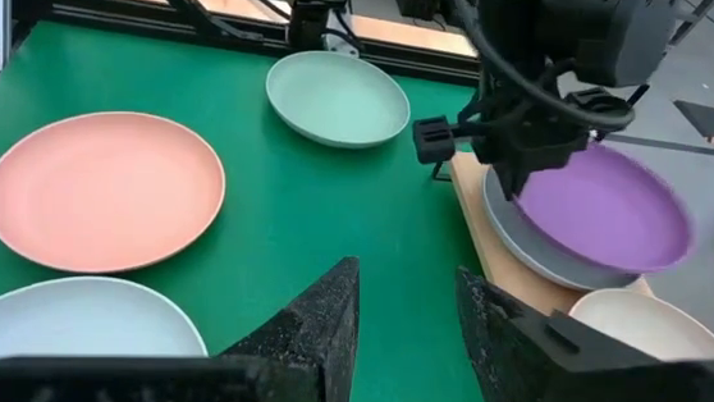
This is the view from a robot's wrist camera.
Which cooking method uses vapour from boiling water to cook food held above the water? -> Steaming
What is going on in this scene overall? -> Several round dishes in different colours are laid out on and beside a work surface. A black robot arm reaches in from the upper right and seems to be gripping one of the dishes. Dark gripper jaws are also visible at the bottom edge of the view.
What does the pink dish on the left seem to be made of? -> Probably plastic
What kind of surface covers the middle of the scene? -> A flat green tabletop or mat
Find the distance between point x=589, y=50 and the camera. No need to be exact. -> 253 millimetres.
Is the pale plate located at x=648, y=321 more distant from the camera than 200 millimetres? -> Yes.
